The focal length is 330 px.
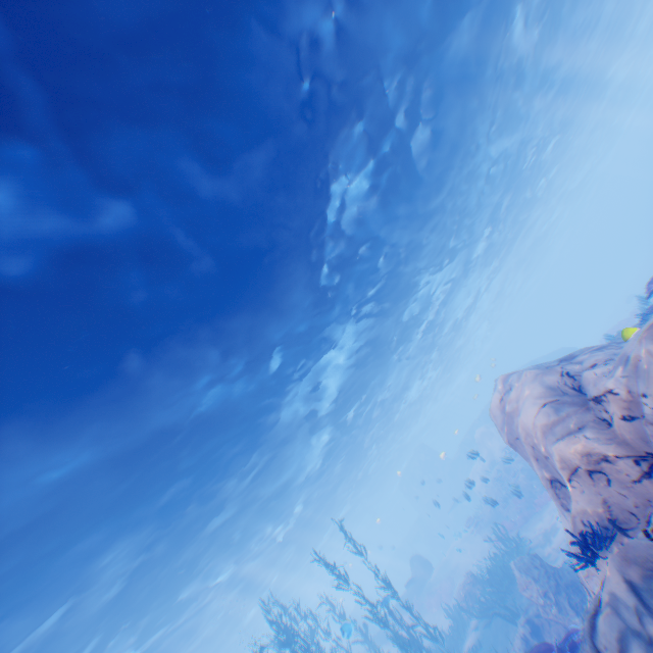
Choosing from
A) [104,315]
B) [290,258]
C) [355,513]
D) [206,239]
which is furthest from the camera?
[355,513]

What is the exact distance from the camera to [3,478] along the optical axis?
764cm

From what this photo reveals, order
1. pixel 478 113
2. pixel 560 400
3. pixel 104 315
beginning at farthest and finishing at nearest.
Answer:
pixel 478 113, pixel 104 315, pixel 560 400

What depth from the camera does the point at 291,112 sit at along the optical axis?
831 cm

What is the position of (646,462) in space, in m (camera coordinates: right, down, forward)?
(4.51, 1.92, 4.61)

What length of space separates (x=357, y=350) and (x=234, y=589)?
2102 cm

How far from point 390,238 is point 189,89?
34.2 ft

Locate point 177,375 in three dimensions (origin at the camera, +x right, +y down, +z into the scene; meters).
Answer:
(-4.55, 1.50, 9.93)

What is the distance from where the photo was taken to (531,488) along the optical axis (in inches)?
868

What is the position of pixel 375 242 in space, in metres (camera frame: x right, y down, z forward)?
(2.19, -3.72, 14.43)

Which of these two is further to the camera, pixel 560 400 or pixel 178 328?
pixel 178 328

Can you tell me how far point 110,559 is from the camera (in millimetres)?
12039

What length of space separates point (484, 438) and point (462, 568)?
11.6 metres

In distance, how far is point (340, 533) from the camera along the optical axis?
47.5m

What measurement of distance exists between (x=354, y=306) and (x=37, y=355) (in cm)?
1187

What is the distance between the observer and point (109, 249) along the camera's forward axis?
22.5ft

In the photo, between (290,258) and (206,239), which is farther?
(290,258)

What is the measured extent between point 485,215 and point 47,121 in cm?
2458

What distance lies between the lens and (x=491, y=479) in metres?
27.0

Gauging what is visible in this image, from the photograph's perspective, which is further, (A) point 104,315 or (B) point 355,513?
(B) point 355,513

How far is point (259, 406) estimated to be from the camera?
46.7 ft

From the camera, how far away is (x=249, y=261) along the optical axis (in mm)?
9758

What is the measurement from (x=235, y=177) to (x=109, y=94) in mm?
2872
